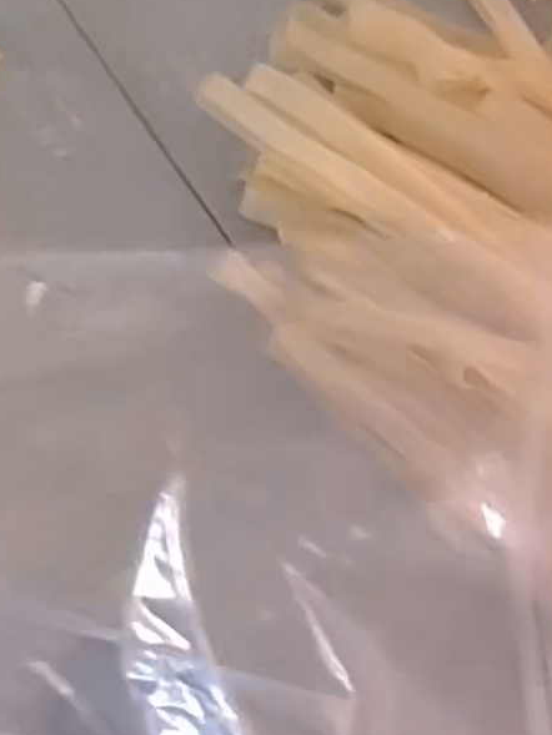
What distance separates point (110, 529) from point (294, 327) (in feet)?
0.501

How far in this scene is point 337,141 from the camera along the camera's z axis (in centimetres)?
58.1

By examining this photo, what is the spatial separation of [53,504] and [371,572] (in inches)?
7.10

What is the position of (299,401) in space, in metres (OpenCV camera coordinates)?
(0.012, 0.019, 0.565)

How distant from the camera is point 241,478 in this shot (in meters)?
0.561

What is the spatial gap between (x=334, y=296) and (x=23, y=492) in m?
0.204

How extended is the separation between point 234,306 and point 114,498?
0.128m

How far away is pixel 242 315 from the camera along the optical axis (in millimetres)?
569

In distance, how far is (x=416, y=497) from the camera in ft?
1.840

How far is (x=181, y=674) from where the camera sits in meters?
0.409

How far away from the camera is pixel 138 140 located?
60.4 centimetres

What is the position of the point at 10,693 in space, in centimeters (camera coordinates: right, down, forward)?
(-10.5, 12.9, 38.3)

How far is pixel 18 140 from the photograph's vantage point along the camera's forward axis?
59.7 centimetres

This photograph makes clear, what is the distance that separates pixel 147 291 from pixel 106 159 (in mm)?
95

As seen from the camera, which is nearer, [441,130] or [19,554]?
[19,554]

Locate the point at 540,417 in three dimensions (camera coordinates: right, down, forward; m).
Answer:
(0.145, 0.028, 0.561)

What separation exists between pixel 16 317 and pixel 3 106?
0.145 m

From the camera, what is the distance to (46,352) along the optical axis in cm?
54.3

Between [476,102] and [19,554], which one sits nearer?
[19,554]

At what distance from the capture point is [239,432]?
563 mm

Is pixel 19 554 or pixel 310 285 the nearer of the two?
pixel 19 554
